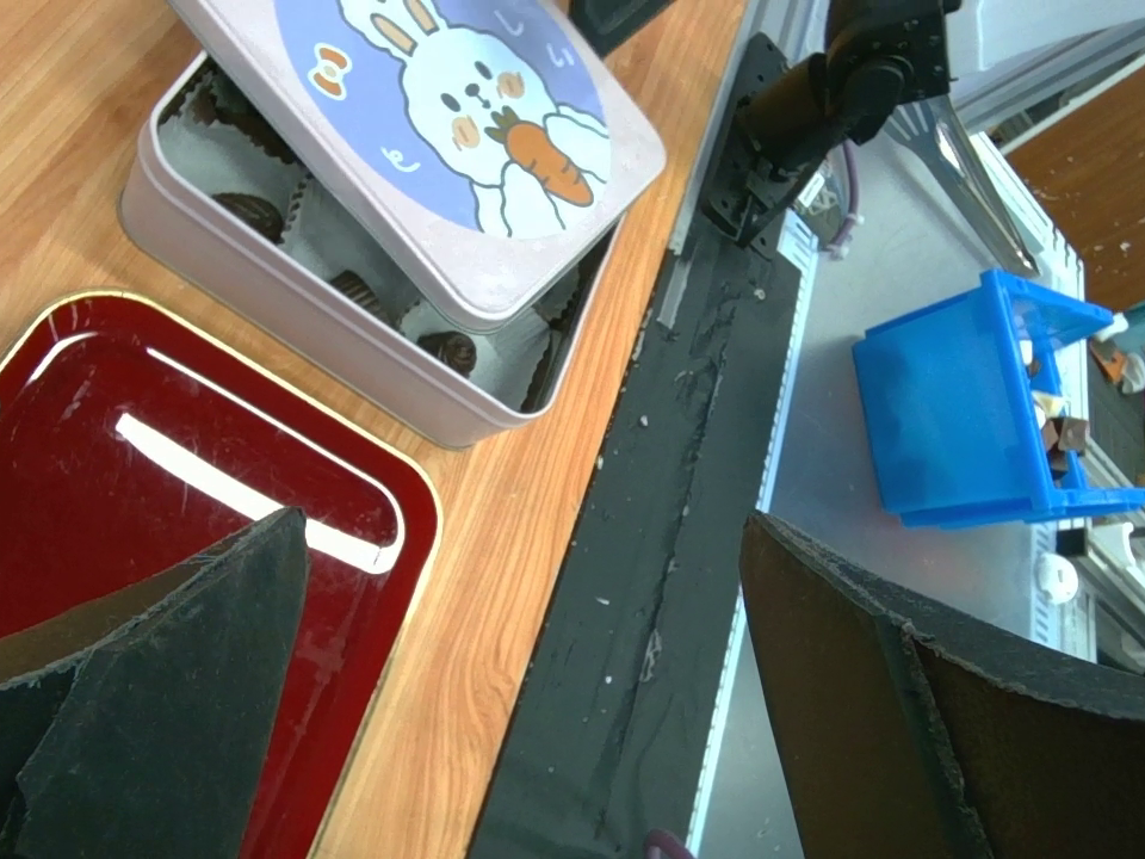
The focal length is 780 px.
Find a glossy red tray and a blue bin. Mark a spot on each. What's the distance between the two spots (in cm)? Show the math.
Glossy red tray: at (131, 443), depth ≈ 27.9 cm
Blue bin: at (953, 433), depth ≈ 50.8 cm
Gap across the image ≈ 42.4 cm
Depth gap = 50.8 - 27.9 = 22.9 cm
Straight-line distance = sqrt(gap across the image^2 + depth gap^2) = sqrt(42.4^2 + 22.9^2) = 48.2 cm
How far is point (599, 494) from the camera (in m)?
0.405
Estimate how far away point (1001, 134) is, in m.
2.511
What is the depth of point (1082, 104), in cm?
197.6
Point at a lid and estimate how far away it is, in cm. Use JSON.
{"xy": [455, 115], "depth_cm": 31.4}
